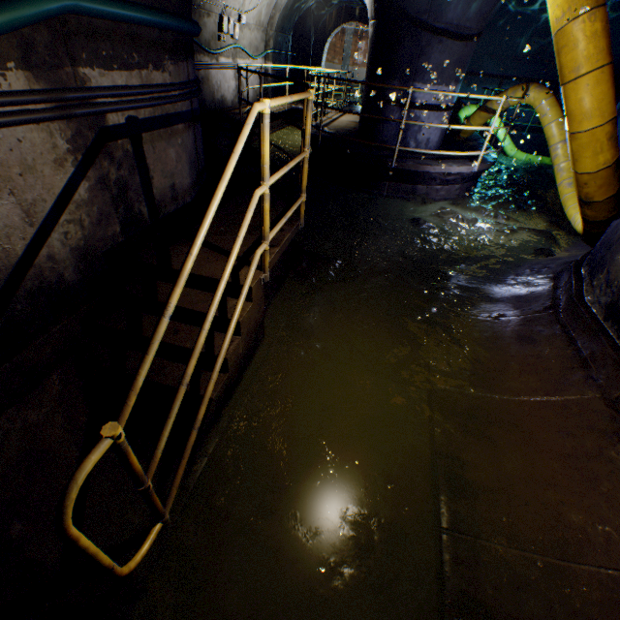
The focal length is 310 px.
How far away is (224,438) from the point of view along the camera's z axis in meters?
2.51

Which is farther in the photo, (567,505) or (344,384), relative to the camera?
(344,384)

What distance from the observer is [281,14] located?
39.5 feet

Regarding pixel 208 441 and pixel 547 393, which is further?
pixel 547 393

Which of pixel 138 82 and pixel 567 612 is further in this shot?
pixel 138 82

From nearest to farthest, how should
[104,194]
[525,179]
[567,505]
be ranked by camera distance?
[567,505]
[104,194]
[525,179]

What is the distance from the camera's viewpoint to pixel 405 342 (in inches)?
142

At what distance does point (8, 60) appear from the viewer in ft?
5.83

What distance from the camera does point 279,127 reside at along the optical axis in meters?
12.3

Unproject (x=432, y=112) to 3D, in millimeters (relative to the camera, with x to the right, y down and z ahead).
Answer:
(2769, -4454, 7004)

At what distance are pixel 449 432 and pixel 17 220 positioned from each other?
11.6ft

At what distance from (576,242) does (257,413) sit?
6.67 m

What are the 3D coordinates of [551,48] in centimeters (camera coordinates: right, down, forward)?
(893, -965, 1145)

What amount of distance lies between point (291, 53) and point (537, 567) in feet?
59.9

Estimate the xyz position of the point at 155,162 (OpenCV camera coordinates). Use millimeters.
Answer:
(-1538, -1471, 3086)

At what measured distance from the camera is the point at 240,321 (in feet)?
8.00

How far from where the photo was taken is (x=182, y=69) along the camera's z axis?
3285 millimetres

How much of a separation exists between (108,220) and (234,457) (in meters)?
2.28

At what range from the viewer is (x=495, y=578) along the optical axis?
185cm

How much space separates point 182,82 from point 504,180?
937 centimetres

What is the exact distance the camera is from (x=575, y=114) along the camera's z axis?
333 centimetres

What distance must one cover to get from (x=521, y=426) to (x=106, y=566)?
298 centimetres

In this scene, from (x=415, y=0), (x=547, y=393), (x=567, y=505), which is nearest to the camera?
(x=567, y=505)
